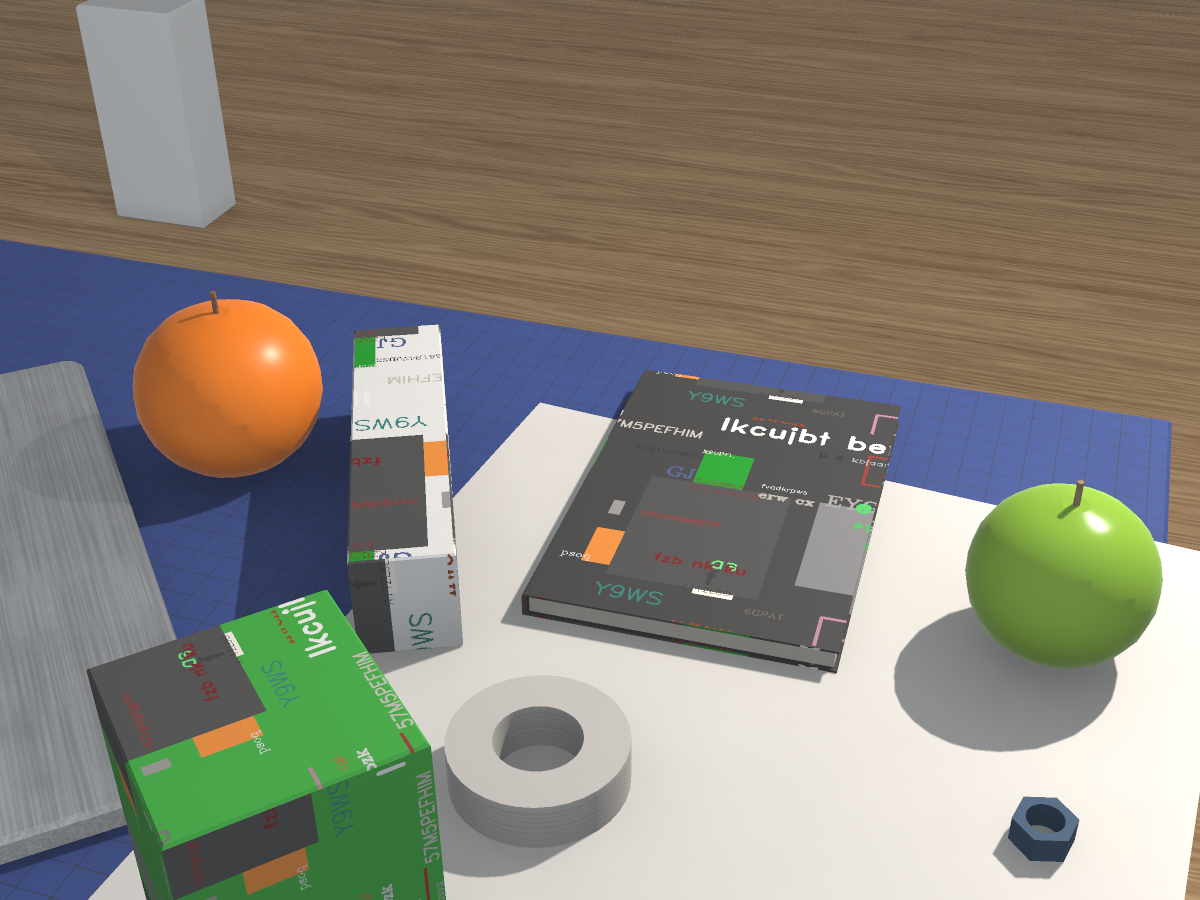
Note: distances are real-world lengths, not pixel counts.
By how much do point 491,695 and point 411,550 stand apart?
0.07 m

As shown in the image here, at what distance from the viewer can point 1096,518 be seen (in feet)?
1.78

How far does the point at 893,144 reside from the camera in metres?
3.16

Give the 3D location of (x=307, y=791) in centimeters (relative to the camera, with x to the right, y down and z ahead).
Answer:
(-7.1, 8.3, 36.4)

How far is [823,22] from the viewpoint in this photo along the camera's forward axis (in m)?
3.86

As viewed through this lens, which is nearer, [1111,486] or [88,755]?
[88,755]

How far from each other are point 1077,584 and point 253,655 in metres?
0.29

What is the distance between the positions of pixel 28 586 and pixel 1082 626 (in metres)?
0.41

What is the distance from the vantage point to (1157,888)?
0.48 meters

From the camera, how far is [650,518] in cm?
64.0

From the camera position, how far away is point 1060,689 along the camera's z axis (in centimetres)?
56.3

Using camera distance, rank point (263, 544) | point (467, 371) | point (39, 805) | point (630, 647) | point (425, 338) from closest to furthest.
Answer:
point (39, 805)
point (630, 647)
point (263, 544)
point (425, 338)
point (467, 371)

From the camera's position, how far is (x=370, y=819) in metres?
0.38

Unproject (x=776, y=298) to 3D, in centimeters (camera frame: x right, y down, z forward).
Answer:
(30.4, -26.1, 257.3)

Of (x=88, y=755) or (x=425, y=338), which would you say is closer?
(x=88, y=755)

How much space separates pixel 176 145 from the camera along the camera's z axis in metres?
2.75

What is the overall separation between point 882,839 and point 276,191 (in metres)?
2.67
